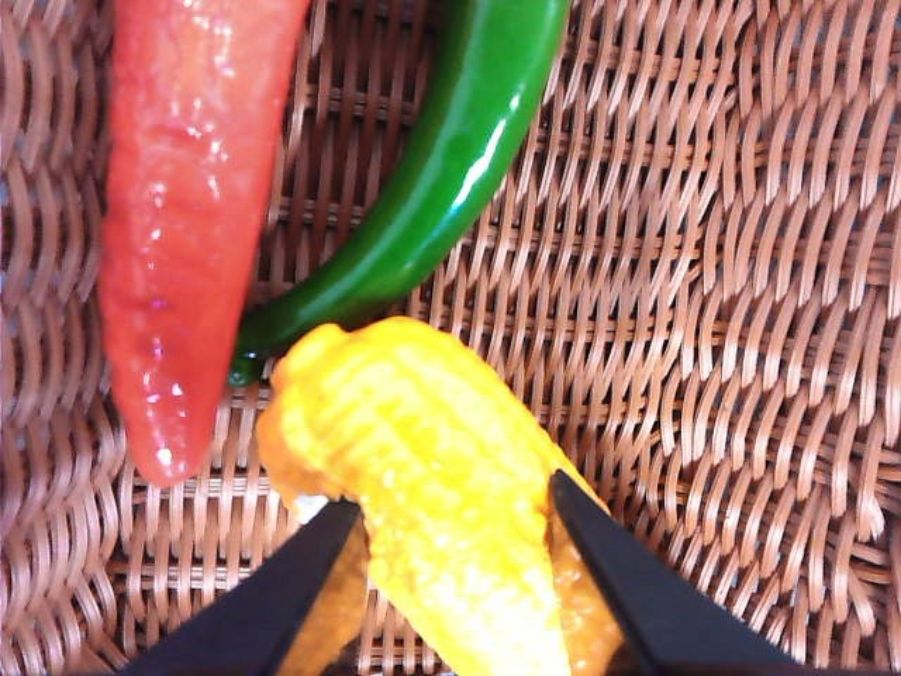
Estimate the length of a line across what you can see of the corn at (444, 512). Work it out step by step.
True size ≈ 4.3 cm
Edges: (374, 584), (536, 420)
Size in the image = sqrt((536 - 374)^2 + (584 - 420)^2) = 231 px
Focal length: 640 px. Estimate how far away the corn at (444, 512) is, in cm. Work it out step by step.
Depth = focal length * true size / size in the image = 640 * 4.3 / 231 = 11.9 cm
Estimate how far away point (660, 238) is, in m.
0.17
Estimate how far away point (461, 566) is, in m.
0.11
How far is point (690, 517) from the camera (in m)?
0.17
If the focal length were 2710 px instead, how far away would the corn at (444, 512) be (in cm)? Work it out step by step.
Depth = focal length * true size / size in the image = 2710 * 4.3 / 231 = 50.4 cm
